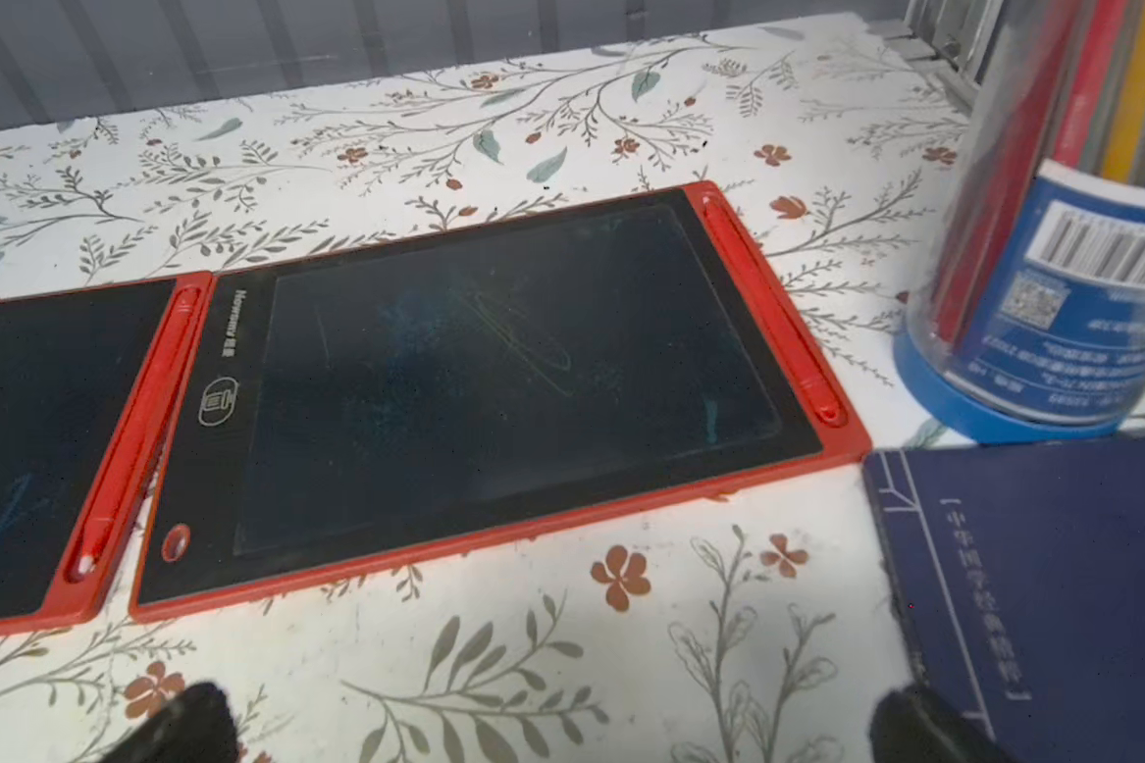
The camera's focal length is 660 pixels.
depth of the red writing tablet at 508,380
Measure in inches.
Roughly 8.8 inches
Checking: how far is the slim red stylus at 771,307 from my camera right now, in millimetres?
Roughly 238 millimetres
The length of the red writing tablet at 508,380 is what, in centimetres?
Roughly 21.5 centimetres
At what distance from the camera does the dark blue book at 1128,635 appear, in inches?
Roughly 5.9 inches
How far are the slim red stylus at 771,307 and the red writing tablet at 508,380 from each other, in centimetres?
Roughly 9.8 centimetres
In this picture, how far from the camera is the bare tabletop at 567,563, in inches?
Roughly 7.2 inches
